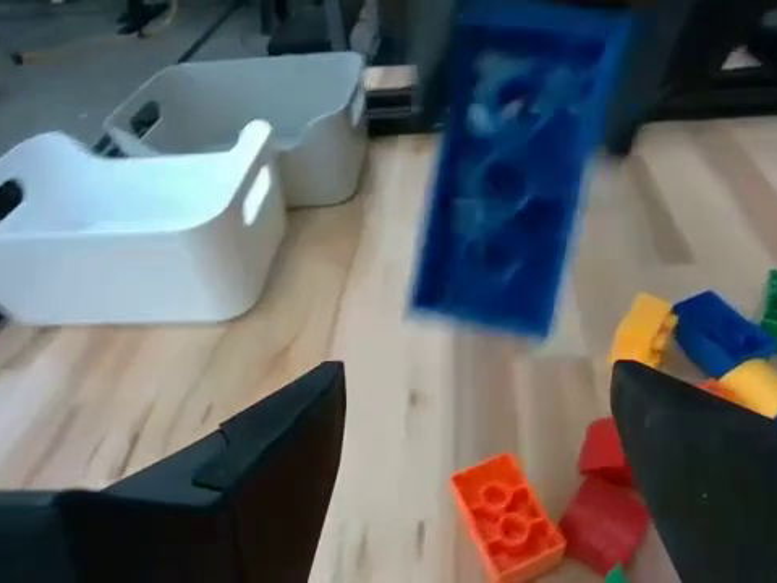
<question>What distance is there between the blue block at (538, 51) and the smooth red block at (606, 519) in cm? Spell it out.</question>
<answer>Nineteen centimetres</answer>
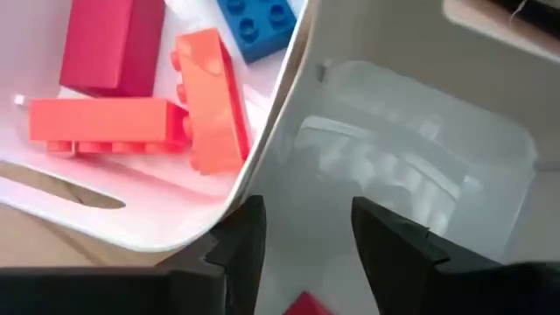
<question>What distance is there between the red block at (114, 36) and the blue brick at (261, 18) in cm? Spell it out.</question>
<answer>Seven centimetres</answer>
